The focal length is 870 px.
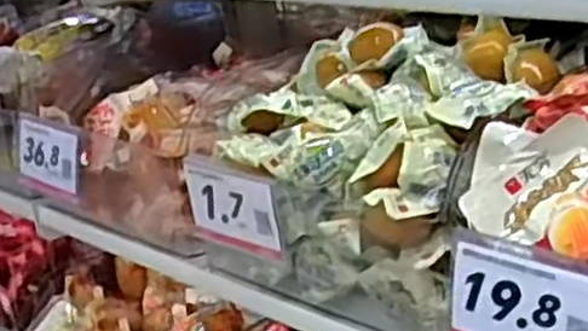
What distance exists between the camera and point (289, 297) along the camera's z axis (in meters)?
0.649

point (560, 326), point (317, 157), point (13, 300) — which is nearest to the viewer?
point (560, 326)

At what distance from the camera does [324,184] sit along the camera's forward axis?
0.586 metres

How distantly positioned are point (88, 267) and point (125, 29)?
26.1 cm

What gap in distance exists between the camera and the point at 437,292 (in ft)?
1.815

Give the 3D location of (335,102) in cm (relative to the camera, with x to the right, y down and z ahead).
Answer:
(3.2, -4.9, 66.4)

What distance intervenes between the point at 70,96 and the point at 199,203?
0.292 meters

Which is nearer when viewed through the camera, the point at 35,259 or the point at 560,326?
the point at 560,326

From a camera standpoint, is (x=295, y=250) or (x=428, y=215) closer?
(x=428, y=215)

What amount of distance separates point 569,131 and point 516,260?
7.9 centimetres

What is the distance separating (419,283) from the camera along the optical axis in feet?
1.834

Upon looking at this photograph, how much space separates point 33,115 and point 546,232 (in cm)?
52.4

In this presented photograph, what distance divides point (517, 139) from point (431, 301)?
11.8cm

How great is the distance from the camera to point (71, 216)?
32.78 inches

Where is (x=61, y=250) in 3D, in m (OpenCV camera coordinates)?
(-0.255, 0.093, 0.958)

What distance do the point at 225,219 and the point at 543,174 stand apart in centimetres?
25.3

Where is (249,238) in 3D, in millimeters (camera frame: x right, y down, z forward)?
(-32, 54, 643)

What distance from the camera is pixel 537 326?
47.8 centimetres

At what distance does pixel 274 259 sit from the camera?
64.2 centimetres

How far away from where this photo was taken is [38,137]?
2.629 ft

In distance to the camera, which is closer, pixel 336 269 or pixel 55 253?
pixel 336 269

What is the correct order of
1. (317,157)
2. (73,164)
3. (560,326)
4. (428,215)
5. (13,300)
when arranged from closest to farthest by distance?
(560,326)
(428,215)
(317,157)
(73,164)
(13,300)

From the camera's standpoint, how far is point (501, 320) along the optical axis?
1.613 feet
